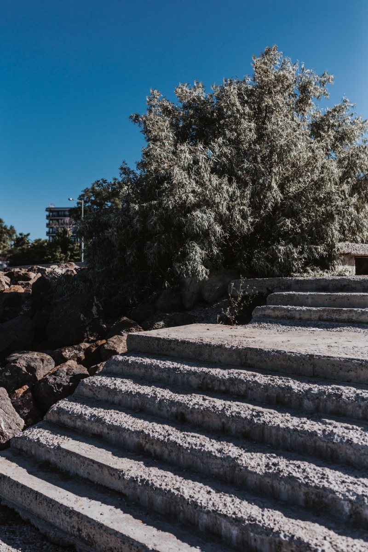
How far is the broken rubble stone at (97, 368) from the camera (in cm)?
405.5
